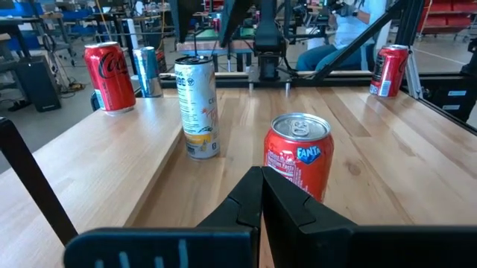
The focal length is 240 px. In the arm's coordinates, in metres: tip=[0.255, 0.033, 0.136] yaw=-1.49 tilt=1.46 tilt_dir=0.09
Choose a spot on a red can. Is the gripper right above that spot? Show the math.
Red can: pixel (299, 138)
Where the gripper would land: below the picture
Gap right in the picture ~ 0.039 m
Gap up in the picture ~ 0.093 m
Picture right, in the arm's axes = (cos(yaw), sin(yaw)) = (cos(-1.49), sin(-1.49)) = (0.081, -0.997)
Picture up, in the arm's axes = (-sin(yaw), cos(yaw)) = (0.997, 0.081)
Move = gap right * picture right + gap up * picture up = 0.039 * (0.081, -0.997) + 0.093 * (0.997, 0.081) = (0.096, -0.031) m
Goal = tip + move = (0.255, 0.033) + (0.096, -0.031) = (0.351, 0.002) m
Length of the move = sqrt(0.096**2 + (-0.031)**2) = 0.101 m
Lined up (within 0.02 m)? 0.101 >= 0.02, so no
